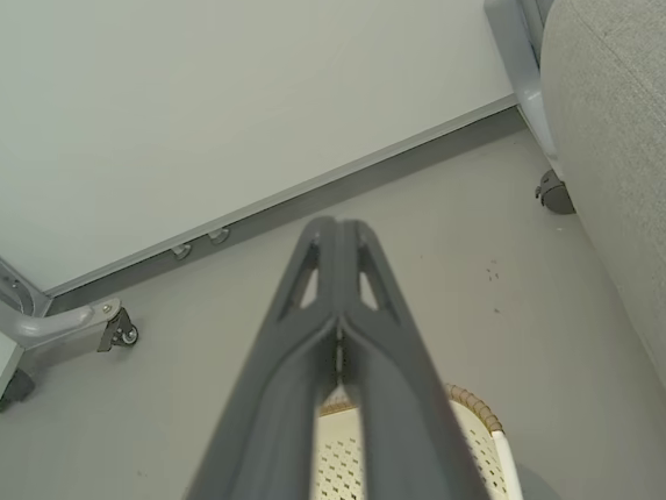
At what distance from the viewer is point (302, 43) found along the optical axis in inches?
30.27

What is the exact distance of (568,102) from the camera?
441mm

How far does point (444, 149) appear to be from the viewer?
94.1cm

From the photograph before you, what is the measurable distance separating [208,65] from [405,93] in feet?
0.948

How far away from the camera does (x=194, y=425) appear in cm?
80.8

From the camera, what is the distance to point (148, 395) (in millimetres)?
894

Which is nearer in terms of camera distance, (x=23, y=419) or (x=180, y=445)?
(x=180, y=445)

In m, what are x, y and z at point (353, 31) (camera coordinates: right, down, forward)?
(0.028, -0.300, 0.760)

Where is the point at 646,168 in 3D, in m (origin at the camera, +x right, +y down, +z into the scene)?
(0.184, -0.048, 0.335)

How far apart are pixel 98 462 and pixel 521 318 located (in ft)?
2.064

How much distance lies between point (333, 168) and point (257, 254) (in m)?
0.209

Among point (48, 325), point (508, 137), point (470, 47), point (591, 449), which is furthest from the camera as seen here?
point (48, 325)

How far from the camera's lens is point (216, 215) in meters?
0.981

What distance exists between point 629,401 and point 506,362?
0.415 ft

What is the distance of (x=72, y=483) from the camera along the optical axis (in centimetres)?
84.9

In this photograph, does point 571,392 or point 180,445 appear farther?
point 180,445

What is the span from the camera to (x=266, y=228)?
103.4 centimetres

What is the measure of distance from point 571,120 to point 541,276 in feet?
0.957

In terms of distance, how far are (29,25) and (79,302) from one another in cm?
58.3

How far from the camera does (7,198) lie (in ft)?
3.113

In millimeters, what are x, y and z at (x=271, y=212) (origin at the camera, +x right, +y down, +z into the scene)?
(-116, -71, 1064)

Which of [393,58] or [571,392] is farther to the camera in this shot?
[393,58]

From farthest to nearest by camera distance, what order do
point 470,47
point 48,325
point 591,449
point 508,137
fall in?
point 48,325
point 508,137
point 470,47
point 591,449
